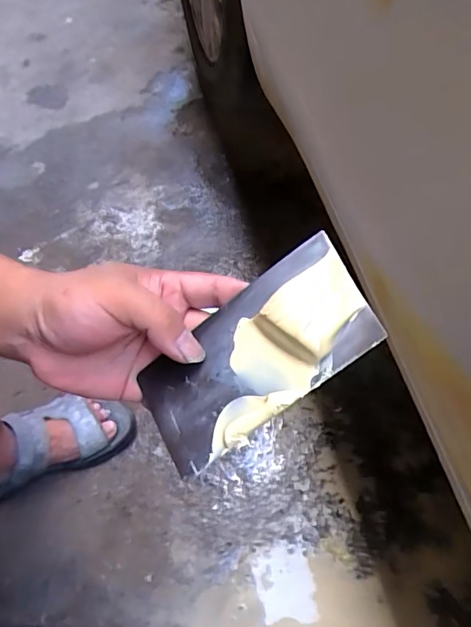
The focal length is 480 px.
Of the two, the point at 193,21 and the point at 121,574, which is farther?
the point at 193,21

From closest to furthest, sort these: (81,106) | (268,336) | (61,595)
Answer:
(268,336)
(61,595)
(81,106)

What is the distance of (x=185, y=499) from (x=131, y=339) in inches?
18.68

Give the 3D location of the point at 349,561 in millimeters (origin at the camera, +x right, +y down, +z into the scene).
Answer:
(154, 333, 647)

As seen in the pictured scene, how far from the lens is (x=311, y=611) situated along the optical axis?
620 mm

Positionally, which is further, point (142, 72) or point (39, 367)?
point (142, 72)

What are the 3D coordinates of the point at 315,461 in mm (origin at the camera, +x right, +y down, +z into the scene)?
(118, 218, 711)

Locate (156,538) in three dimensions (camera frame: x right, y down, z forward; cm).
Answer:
(-11.0, 31.2, 66.9)

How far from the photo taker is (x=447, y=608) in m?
0.614

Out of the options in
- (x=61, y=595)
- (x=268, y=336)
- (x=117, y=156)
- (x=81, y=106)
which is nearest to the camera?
(x=268, y=336)

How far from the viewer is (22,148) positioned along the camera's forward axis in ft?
3.543

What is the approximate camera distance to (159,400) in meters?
0.277

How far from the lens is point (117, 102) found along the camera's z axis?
116.2cm

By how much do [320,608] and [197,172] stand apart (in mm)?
812

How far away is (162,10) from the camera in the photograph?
50.88 inches

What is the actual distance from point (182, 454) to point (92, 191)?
33.92 inches

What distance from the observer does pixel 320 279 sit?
0.260 m

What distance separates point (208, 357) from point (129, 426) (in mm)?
498

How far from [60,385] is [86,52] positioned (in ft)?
4.043

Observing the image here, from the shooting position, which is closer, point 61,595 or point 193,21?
point 61,595

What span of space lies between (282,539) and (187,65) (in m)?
1.064

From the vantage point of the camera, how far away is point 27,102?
117.3cm

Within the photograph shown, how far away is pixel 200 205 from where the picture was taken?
0.962m
